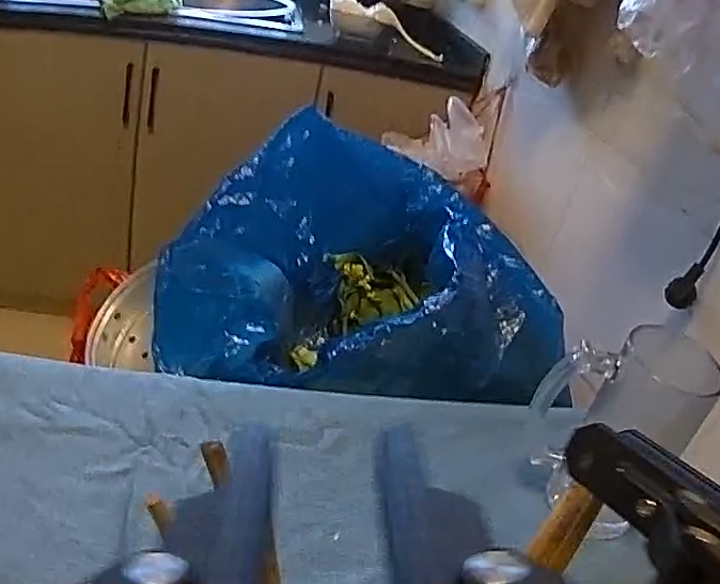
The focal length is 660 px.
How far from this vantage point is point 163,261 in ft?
2.16

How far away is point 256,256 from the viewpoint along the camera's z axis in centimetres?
71.7

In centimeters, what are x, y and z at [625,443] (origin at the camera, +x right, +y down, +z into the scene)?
(7.9, 4.5, 18.1)

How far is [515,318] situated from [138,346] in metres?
0.44

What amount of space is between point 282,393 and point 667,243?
48.7 cm

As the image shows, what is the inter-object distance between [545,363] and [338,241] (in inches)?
10.95

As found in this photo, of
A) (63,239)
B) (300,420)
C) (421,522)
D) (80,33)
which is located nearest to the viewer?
(421,522)

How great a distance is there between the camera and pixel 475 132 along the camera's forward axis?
3.768 feet

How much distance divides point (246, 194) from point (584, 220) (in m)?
0.49

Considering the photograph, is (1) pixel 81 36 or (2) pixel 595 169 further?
(1) pixel 81 36

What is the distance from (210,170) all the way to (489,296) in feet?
2.79

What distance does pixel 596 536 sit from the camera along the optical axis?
455 millimetres

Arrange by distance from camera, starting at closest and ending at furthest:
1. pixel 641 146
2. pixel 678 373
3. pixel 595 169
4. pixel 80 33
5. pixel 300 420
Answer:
pixel 678 373 → pixel 300 420 → pixel 641 146 → pixel 595 169 → pixel 80 33

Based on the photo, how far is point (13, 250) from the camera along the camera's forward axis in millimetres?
1424

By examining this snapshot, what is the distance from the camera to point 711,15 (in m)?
0.53

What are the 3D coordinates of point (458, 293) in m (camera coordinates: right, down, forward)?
(0.093, 0.001, 0.617)

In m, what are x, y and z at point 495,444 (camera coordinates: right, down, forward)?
(0.111, 0.125, 0.521)

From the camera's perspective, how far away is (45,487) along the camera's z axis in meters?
0.38

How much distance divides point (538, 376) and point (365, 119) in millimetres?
822

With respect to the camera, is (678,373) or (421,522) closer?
(421,522)

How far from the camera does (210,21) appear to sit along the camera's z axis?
1.26m

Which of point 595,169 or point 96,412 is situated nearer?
point 96,412

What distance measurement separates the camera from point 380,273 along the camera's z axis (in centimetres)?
83.2
